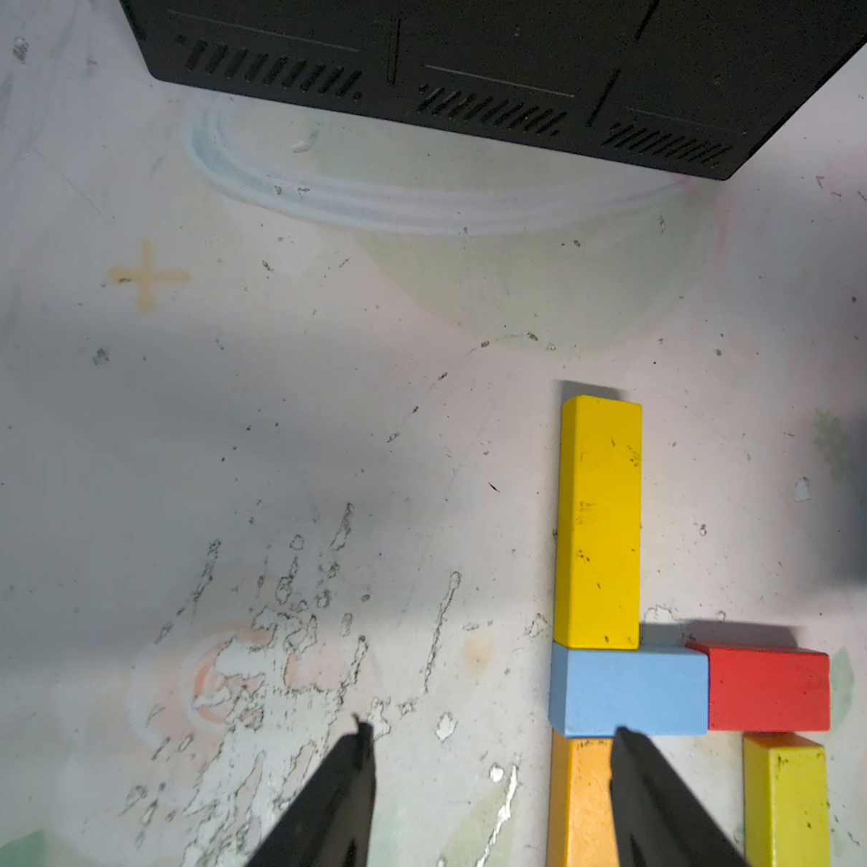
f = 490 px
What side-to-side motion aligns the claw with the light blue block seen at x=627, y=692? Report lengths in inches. right by 1.9 inches
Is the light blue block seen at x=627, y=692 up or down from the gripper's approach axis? down
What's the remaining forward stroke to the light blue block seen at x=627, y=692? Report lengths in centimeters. 6.1 centimeters
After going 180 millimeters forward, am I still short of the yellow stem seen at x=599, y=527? no
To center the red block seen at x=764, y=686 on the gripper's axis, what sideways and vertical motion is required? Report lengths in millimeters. right by 109 millimeters; down by 79 millimeters
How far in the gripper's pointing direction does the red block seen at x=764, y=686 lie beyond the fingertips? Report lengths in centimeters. 7.3 centimeters
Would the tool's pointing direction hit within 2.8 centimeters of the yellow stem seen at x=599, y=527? no
